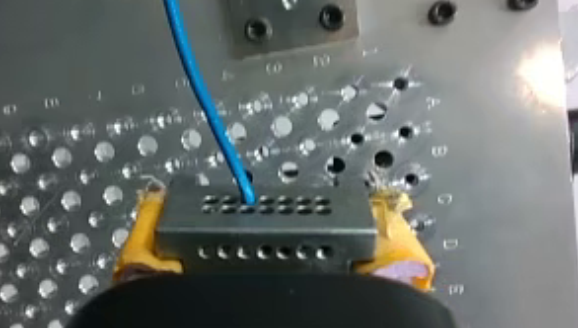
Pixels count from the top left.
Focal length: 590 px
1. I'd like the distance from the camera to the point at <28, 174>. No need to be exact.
That's 0.27 m.
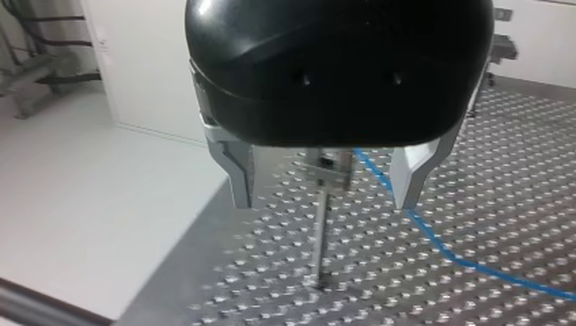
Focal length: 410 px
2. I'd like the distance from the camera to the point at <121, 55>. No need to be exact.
That's 1.54 m.
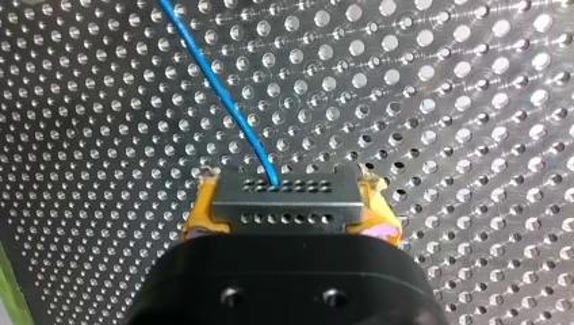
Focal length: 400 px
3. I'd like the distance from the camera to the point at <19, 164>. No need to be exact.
That's 0.40 m.
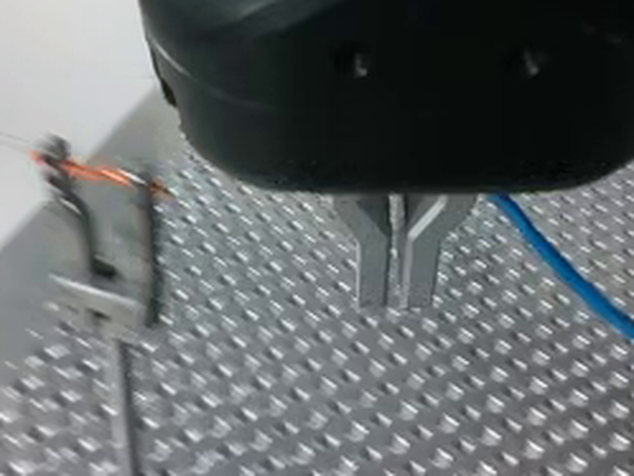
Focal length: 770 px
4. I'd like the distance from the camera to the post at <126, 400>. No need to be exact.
That's 0.29 m.
